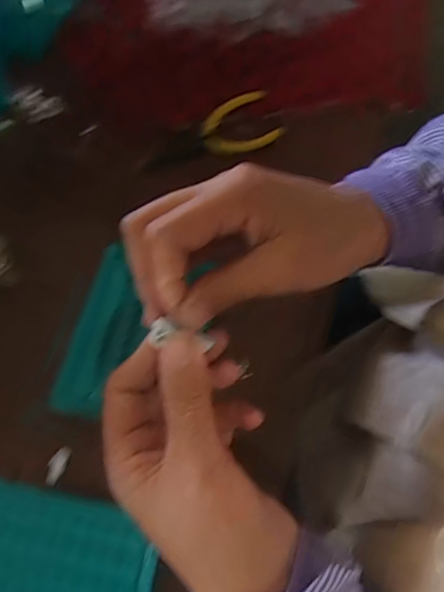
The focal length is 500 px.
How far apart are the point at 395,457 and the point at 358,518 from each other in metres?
0.05

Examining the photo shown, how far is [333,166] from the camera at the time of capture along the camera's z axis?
467 millimetres

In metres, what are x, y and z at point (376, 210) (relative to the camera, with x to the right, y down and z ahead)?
(0.081, -0.045, 0.266)

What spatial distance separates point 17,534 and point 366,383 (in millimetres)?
266

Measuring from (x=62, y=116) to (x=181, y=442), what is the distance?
33.8cm

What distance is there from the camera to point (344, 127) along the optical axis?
0.46 m

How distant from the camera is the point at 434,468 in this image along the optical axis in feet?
0.91

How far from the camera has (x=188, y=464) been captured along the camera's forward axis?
0.728ft

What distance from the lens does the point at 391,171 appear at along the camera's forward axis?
282 millimetres

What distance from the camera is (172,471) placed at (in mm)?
222

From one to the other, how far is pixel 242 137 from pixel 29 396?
280mm

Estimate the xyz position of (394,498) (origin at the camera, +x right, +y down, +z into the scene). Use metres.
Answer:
(0.102, 0.120, 0.301)

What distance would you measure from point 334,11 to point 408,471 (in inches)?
16.58

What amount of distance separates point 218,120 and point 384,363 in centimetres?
24.9

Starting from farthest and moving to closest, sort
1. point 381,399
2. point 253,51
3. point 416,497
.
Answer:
point 253,51 → point 381,399 → point 416,497

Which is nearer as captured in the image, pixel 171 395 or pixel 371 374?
pixel 171 395

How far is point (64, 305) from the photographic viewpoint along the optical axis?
1.319ft

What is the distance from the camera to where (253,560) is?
8.44 inches

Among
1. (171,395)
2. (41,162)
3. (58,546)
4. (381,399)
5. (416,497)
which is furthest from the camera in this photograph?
(41,162)

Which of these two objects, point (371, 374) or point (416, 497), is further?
point (371, 374)

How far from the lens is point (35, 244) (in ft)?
1.30

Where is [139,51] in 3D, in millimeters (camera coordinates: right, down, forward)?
(-78, -231, 474)

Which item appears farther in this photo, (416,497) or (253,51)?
(253,51)
